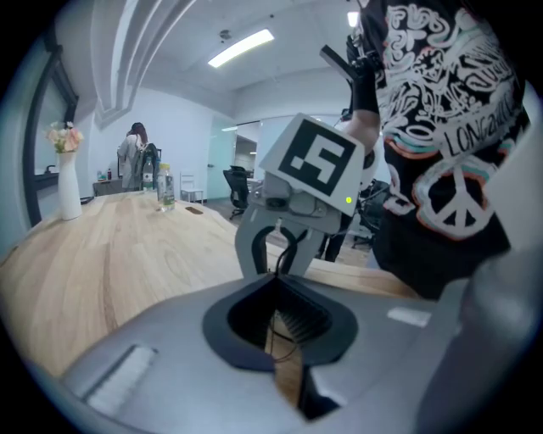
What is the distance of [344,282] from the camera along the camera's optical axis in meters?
0.19

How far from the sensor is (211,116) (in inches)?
116.52

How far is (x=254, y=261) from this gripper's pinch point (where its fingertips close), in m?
0.04

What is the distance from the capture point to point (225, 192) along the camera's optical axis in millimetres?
4008

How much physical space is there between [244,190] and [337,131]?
2281mm

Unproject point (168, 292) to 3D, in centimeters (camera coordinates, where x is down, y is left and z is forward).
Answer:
(10.5, 13.7, 12.3)

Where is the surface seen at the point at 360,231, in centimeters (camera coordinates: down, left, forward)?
(39.6, -184.6, 237.8)

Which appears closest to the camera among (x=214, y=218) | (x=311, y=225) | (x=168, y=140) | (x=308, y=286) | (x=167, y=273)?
(x=308, y=286)

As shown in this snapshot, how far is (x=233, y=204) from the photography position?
2522mm

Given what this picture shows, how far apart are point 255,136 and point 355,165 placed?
4301 mm

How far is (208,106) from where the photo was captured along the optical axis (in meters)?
2.77

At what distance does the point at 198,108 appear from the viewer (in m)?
2.57

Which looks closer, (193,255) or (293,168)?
(293,168)

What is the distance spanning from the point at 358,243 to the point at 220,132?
460.5 cm

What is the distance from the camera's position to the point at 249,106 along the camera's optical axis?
10.750ft

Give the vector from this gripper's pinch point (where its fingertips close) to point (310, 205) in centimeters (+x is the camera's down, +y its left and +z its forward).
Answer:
(-6.1, -2.8, 1.0)

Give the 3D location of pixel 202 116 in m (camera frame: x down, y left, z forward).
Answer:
(-2.669, 1.938, 2.751)

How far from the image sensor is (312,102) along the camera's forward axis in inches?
97.13

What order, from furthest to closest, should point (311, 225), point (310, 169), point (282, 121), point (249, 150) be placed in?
point (249, 150)
point (282, 121)
point (311, 225)
point (310, 169)

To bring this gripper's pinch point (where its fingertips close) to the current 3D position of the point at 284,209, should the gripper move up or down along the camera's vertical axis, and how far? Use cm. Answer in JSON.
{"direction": "up", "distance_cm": 5.7}

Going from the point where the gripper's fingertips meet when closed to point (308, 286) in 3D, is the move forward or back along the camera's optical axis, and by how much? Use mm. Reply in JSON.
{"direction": "back", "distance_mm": 32}

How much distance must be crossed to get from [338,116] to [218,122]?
3.28 m

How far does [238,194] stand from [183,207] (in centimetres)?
193.5

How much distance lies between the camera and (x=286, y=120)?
113.95 inches

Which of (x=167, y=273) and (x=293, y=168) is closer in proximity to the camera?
(x=293, y=168)

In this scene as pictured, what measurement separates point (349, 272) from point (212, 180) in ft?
13.22
